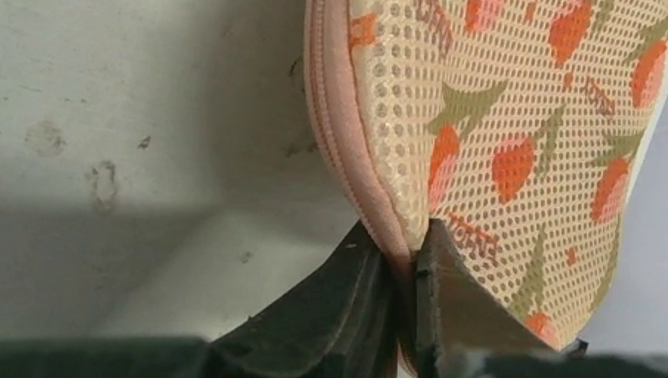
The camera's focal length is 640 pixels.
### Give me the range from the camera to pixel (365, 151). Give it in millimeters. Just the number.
110

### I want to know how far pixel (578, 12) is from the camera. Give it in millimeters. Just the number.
171

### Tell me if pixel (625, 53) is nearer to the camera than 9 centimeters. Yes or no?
no

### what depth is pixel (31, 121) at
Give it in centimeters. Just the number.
11.6

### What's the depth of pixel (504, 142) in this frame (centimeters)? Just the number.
16.2

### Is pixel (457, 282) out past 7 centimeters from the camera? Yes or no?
yes

